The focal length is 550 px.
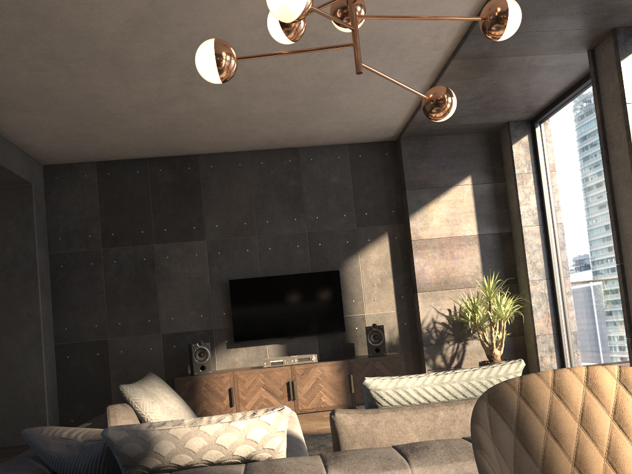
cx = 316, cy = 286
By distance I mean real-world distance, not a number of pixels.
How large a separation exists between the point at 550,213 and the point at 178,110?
4.04m

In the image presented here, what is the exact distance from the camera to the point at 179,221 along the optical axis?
626 cm

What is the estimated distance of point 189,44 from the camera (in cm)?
395

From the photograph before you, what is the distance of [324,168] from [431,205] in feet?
4.32

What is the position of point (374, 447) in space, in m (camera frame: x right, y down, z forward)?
(0.17, 0.48, 1.62)

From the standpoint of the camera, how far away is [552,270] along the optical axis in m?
5.96

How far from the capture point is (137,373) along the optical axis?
6.09 metres

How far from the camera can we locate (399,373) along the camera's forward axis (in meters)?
5.79

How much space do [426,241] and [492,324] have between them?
1.22 metres

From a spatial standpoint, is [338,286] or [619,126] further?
[338,286]

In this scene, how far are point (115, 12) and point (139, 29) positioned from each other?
0.24 metres

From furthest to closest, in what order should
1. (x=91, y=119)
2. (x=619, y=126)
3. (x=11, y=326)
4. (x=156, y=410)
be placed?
(x=11, y=326) > (x=91, y=119) > (x=619, y=126) > (x=156, y=410)

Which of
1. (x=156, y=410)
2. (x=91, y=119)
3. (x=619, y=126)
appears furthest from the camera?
(x=91, y=119)

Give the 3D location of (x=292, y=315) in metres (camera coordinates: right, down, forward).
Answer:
(-0.26, 0.32, 6.19)

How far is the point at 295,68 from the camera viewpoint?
447cm

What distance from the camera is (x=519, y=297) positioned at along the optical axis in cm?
630

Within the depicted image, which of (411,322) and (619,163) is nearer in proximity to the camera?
(619,163)

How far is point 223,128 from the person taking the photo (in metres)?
5.61

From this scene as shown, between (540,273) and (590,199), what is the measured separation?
3.43 ft

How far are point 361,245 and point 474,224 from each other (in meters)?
1.32

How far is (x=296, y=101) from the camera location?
513 centimetres

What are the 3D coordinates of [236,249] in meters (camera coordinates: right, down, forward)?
(-0.91, -0.44, 6.28)

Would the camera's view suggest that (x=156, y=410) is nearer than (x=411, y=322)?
Yes
